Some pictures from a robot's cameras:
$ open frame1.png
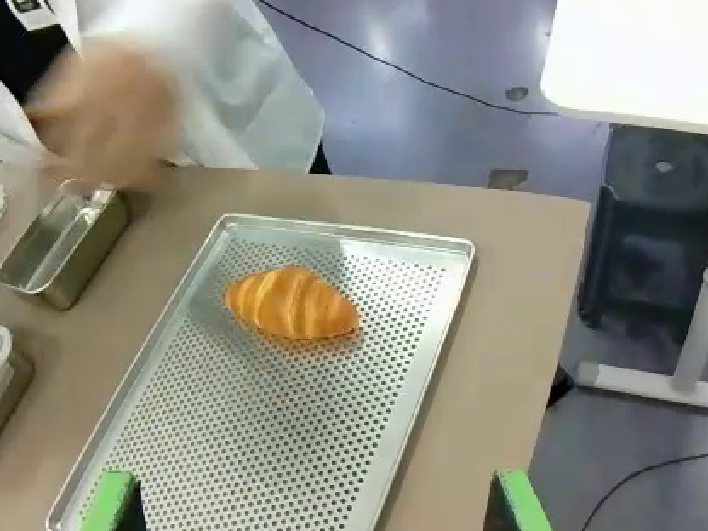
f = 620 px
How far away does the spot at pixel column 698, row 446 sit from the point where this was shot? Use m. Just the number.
1.206
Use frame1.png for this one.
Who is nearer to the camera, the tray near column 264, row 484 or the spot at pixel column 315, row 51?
tray near column 264, row 484
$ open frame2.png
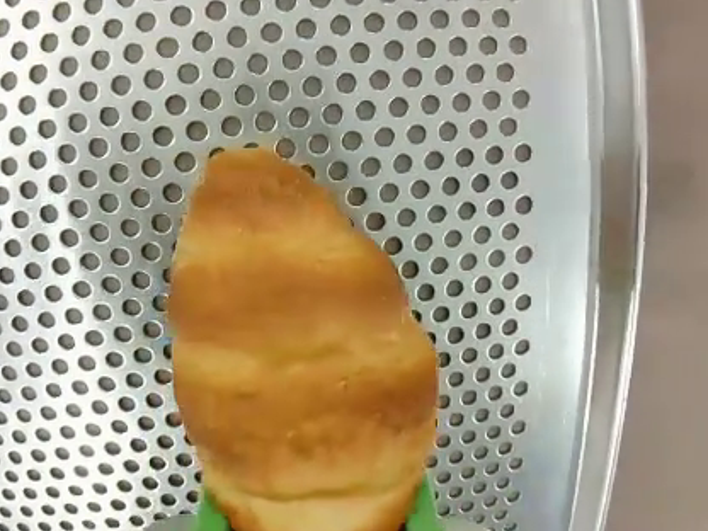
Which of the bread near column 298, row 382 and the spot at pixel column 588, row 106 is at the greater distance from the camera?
spot at pixel column 588, row 106
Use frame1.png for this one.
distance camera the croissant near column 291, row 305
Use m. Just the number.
0.559
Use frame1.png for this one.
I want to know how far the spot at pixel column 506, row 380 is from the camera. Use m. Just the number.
0.502
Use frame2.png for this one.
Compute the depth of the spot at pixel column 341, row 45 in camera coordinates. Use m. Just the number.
0.140
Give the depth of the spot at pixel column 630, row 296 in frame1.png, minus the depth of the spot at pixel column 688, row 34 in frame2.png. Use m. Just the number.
1.218
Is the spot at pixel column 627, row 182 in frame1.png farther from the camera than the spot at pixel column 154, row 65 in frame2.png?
yes
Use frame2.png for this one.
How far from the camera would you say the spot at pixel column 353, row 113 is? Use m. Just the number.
0.145
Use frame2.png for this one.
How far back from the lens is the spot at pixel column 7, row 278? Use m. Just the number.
0.146
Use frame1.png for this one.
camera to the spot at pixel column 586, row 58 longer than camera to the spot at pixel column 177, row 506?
yes
